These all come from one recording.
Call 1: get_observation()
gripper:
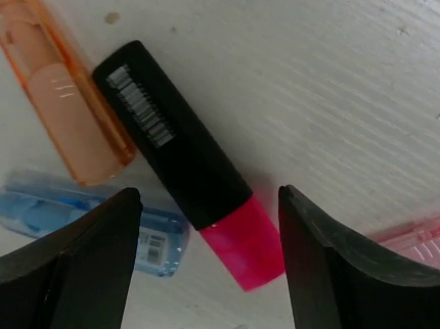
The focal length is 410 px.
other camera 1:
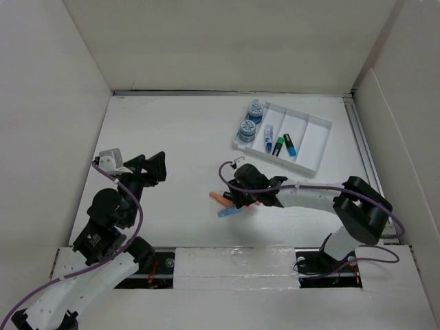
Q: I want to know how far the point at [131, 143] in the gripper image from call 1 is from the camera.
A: 15.9 cm
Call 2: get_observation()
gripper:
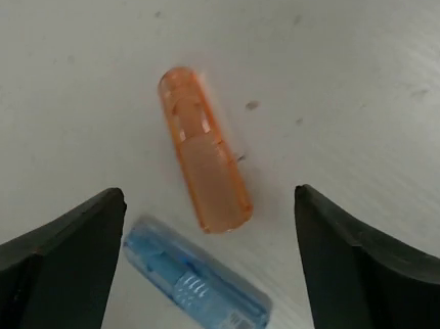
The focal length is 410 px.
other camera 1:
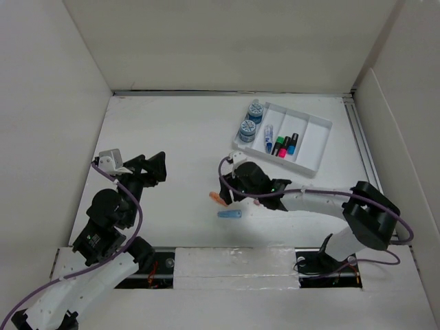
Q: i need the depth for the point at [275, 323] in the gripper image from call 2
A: 20.5 cm
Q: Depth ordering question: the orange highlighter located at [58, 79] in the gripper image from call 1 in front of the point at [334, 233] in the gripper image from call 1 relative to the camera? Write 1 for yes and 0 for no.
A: 0
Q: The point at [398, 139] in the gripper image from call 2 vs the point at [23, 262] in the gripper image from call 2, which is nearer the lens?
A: The point at [23, 262] in the gripper image from call 2
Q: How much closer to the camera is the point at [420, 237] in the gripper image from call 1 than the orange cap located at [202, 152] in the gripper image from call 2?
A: 4.2 cm
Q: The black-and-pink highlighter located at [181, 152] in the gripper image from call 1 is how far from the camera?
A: 14.7 cm
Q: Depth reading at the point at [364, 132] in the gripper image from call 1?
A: 14.9 cm
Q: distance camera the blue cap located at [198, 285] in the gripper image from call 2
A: 20.7 cm
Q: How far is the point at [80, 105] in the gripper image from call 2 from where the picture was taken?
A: 22.4 cm
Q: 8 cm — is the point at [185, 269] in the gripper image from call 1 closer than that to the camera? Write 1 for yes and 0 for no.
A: 0
